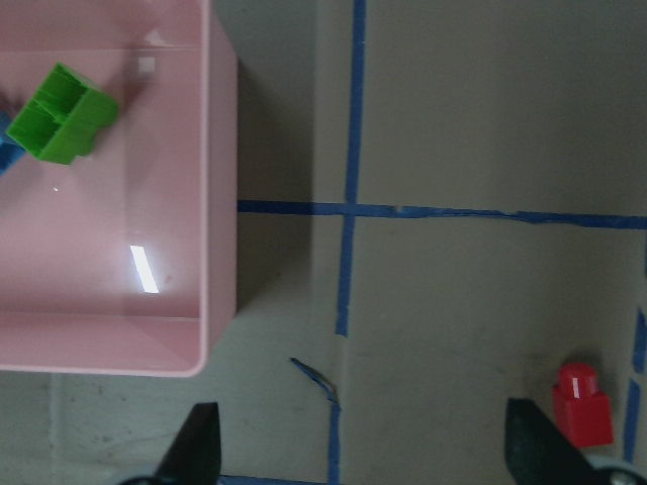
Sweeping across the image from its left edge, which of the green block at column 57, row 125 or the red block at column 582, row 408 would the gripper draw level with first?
the green block
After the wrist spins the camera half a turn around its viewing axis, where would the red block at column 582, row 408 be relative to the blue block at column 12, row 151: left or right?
left
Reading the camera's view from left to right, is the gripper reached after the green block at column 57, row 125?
yes
